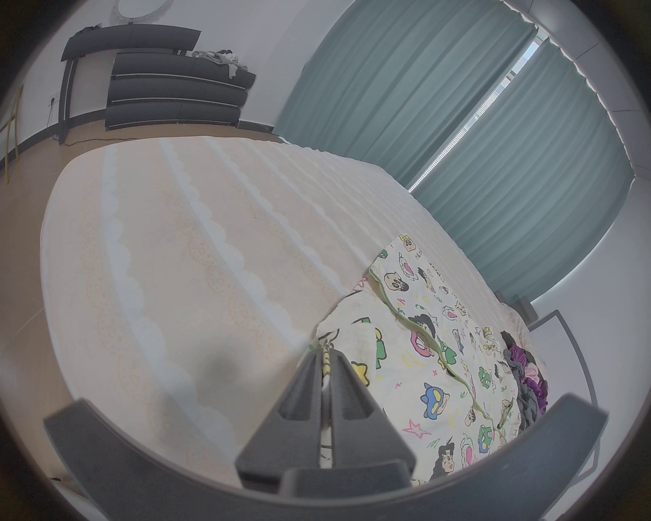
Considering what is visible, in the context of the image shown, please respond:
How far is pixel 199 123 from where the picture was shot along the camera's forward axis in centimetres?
110.3

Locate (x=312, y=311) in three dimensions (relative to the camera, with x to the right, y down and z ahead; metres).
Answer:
(-0.009, 0.043, 0.142)

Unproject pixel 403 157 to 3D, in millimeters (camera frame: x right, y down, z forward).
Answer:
(664, -852, 1267)

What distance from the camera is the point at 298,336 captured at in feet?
0.40

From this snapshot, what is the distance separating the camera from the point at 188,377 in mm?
69

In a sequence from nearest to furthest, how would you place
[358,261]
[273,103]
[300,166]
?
[358,261] < [300,166] < [273,103]

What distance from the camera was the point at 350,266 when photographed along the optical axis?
0.691 feet

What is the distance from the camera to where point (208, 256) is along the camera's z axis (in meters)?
0.12

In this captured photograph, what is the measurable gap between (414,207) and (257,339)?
0.93 metres

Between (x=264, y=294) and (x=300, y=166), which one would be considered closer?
(x=264, y=294)

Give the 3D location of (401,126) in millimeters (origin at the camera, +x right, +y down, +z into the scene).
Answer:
(637, -1106, 1162)

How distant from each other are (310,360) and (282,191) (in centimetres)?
22.2

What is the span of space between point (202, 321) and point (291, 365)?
0.06m

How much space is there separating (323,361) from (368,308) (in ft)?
0.31

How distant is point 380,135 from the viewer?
128.1cm

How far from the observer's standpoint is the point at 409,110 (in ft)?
3.50

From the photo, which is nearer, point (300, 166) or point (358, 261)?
point (358, 261)

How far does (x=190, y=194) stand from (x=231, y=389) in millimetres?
170

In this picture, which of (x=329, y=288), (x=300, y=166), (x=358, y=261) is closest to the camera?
(x=329, y=288)

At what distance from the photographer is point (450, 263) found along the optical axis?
542mm

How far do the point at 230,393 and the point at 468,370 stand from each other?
33.0cm

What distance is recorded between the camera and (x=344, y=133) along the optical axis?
4.678ft
